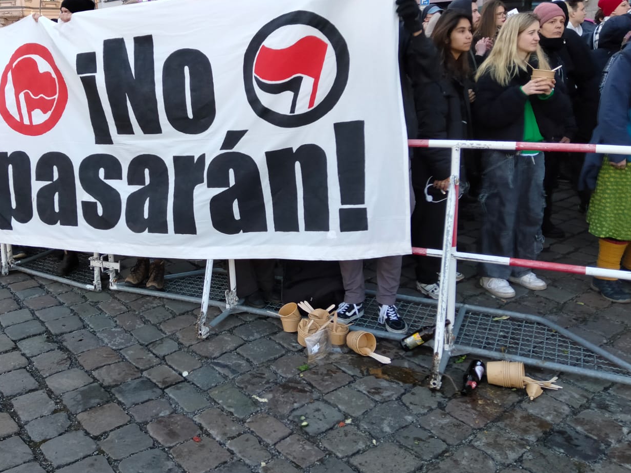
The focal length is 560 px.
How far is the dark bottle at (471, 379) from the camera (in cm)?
286.1
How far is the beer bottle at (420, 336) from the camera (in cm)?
319.3
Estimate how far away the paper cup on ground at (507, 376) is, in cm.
286.0
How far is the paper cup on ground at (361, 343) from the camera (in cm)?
321.5
